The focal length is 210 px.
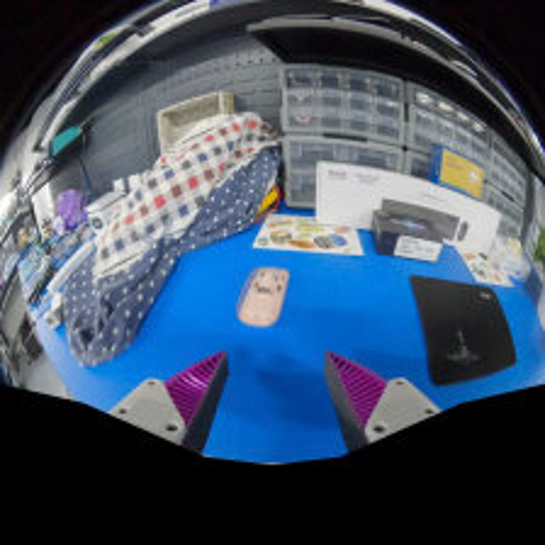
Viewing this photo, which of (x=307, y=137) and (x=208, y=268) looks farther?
(x=307, y=137)

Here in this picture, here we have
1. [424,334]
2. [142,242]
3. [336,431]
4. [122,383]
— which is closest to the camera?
[336,431]

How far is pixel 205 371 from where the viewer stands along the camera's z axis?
120mm

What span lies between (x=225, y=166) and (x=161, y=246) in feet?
0.68

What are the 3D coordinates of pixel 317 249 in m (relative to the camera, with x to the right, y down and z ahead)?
(0.083, -0.042, 0.393)

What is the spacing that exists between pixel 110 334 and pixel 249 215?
34.6 centimetres

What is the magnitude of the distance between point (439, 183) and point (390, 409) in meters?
0.47

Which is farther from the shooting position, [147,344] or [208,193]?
[208,193]

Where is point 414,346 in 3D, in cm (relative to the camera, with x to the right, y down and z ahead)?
(18.2, 9.6, 21.6)

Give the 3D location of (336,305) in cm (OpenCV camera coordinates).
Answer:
(8.9, 4.7, 28.6)

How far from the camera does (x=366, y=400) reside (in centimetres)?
8.4

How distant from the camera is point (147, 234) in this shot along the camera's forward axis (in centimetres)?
33.9

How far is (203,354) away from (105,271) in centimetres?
25.1

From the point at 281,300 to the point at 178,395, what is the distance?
7.97 inches

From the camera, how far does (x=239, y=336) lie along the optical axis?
0.835 ft

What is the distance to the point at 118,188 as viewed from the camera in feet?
2.61

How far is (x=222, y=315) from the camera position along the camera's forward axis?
28.3cm

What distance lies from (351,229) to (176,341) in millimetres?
405

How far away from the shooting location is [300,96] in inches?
13.55

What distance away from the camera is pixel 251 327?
266mm

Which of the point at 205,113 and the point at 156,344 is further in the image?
the point at 205,113

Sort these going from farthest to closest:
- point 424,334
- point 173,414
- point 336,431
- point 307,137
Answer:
point 307,137
point 424,334
point 336,431
point 173,414

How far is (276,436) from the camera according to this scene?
0.16m
